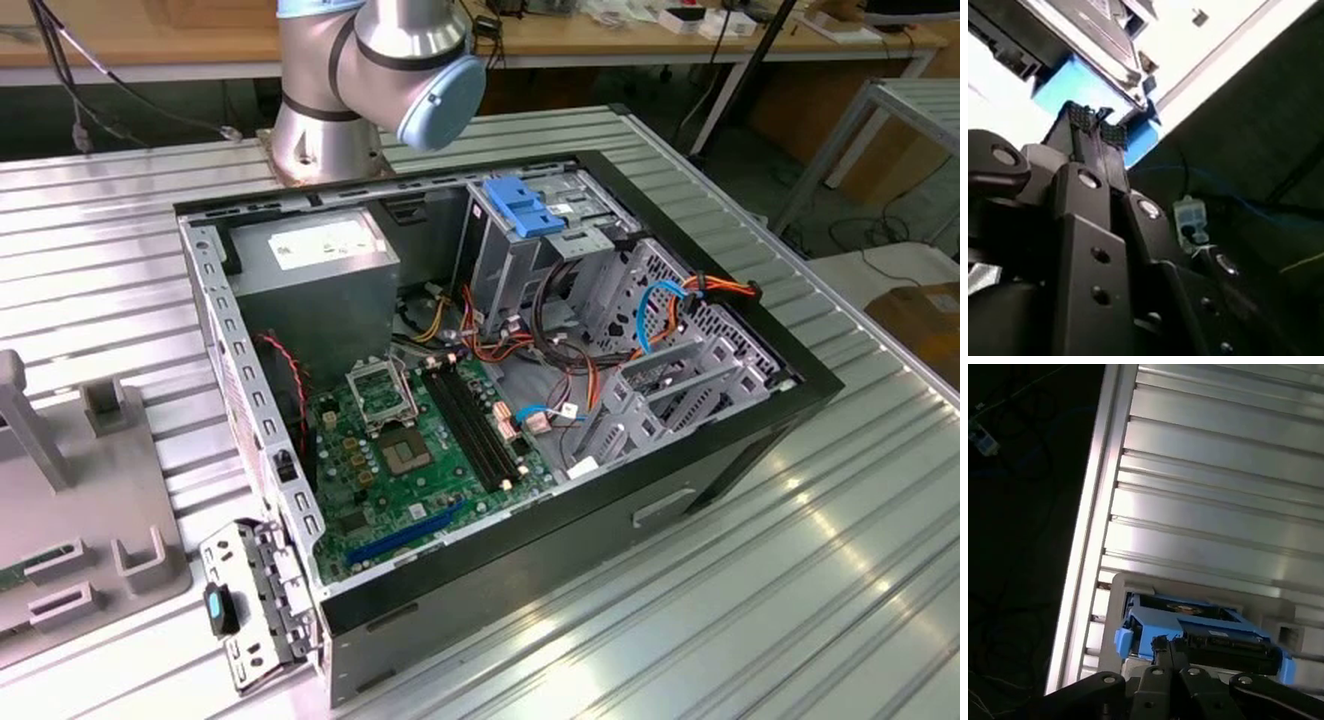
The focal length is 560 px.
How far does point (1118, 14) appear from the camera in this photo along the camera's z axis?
0.815 feet

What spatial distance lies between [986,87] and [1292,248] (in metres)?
1.245

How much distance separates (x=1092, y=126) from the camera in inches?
6.30

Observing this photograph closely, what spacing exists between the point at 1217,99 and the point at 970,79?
96.6 cm

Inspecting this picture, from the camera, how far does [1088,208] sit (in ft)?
0.363

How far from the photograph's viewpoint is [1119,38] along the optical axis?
20.5cm

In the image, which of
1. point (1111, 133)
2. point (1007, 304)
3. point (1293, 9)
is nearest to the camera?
point (1007, 304)

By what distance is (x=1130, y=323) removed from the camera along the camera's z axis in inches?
3.24

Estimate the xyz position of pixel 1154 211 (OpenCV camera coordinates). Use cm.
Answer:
(0.2, 0.8, 13.2)

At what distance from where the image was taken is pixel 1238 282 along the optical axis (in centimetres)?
11.8

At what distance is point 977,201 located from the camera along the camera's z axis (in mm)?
103

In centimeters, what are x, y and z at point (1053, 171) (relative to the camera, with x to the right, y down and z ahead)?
(-2.1, -0.2, 12.7)

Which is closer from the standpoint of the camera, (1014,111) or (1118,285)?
(1118,285)

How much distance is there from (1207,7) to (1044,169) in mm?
229

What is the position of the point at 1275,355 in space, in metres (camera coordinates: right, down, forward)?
(0.023, 0.033, 0.107)

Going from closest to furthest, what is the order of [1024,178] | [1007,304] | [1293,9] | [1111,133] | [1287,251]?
[1007,304] → [1024,178] → [1111,133] → [1293,9] → [1287,251]

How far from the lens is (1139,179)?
4.405 ft

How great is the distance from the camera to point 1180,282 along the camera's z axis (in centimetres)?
10.0

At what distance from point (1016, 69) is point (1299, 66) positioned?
3.727 feet

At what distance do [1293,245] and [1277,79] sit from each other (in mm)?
447

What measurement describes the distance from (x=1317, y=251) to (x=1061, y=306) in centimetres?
147.9

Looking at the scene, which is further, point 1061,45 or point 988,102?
point 988,102
